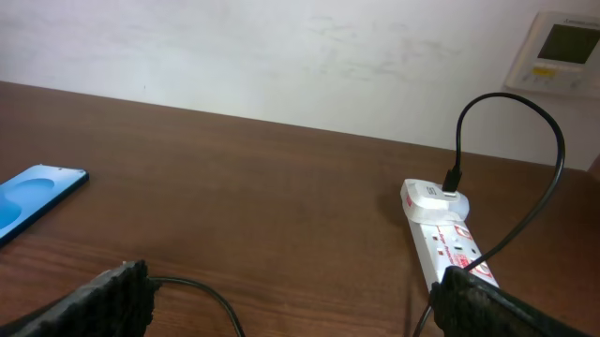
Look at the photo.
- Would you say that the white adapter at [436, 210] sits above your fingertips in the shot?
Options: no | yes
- yes
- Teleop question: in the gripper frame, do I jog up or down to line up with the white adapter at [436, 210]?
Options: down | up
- down
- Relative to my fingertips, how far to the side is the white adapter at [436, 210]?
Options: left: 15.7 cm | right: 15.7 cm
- right: 15.7 cm
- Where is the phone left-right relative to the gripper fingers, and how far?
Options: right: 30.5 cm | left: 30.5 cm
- left: 30.5 cm
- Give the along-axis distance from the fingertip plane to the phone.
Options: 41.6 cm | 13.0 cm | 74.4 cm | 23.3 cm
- 23.3 cm
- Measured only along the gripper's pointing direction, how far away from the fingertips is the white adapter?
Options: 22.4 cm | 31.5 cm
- 22.4 cm
